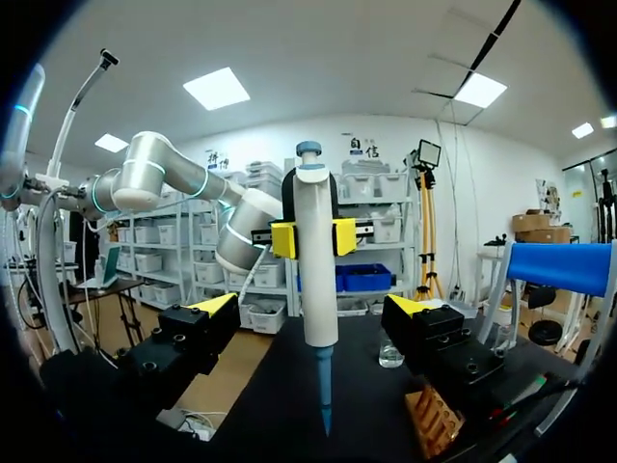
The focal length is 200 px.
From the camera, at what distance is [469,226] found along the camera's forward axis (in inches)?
84.36

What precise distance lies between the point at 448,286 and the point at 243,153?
3274 millimetres

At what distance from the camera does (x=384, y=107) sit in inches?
85.82

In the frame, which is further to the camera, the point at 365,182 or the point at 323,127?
the point at 323,127

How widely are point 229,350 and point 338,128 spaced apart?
2796 mm

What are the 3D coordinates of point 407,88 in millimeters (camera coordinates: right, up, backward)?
(1073, 1555, -1733)

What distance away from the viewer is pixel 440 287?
1.786m

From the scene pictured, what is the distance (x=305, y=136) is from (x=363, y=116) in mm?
848

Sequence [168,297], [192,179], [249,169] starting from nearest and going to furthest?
1. [192,179]
2. [249,169]
3. [168,297]

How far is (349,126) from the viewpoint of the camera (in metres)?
2.401

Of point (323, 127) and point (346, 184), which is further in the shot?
point (323, 127)

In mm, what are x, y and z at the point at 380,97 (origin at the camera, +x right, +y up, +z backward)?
(809, 1525, -1989)

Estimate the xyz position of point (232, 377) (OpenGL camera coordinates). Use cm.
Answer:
(-59.5, -113.5, -111.6)

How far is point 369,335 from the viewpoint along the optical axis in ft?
1.713

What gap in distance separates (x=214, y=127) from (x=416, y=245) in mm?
2998

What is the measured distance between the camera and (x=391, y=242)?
1.725m

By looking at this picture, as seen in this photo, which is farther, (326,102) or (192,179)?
(326,102)

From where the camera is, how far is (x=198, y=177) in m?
0.523

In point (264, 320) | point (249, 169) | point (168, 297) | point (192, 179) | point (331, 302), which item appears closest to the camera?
point (331, 302)

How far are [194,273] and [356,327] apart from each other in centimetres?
203.0

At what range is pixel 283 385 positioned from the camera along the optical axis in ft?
1.028

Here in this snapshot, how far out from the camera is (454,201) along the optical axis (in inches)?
85.13

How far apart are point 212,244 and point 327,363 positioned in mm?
2210
